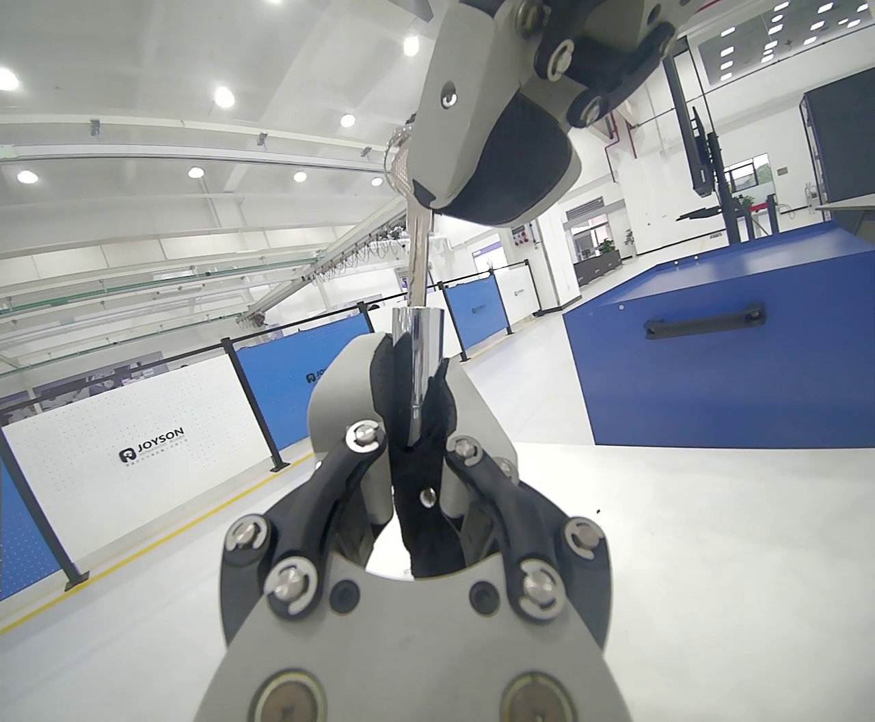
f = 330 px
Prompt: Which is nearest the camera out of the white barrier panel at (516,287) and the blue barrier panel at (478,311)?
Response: The blue barrier panel, I think.

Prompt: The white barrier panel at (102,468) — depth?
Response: The depth is 237.5 cm.

